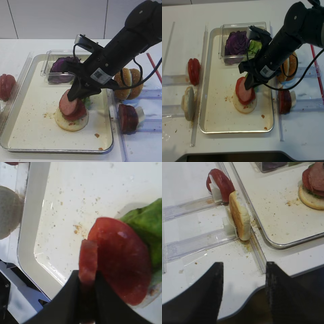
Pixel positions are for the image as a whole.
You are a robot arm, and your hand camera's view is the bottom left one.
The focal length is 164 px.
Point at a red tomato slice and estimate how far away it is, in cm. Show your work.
Pixel: (123, 263)
Edge pixels: (94, 223), (147, 289)
Span in pixels = √((147 - 94)² + (289 - 223)²) = 85 px
True span ≈ 7.0 cm
Distance from the camera = focal length · true span / span in pixels = 164 · 7.0 / 85 = 13.5 cm
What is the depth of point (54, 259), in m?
0.248
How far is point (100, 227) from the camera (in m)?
0.144
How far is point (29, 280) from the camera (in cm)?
41.9
